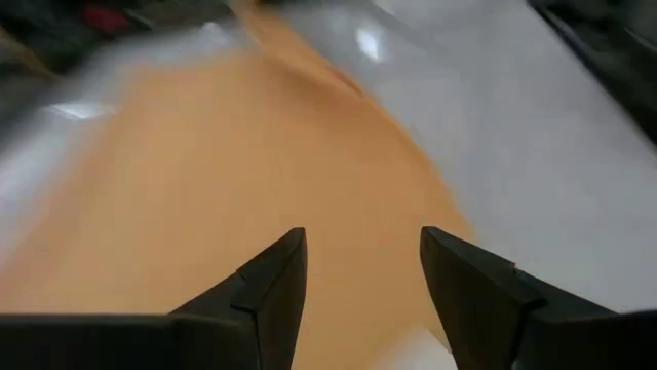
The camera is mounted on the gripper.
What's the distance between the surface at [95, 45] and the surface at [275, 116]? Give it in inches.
22.7 in
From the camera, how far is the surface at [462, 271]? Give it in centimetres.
7.7 cm
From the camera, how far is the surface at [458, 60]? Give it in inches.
13.1 in
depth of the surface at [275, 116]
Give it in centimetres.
34.2 cm
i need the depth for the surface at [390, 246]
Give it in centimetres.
20.7 cm
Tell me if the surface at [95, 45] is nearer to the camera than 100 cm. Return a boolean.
True
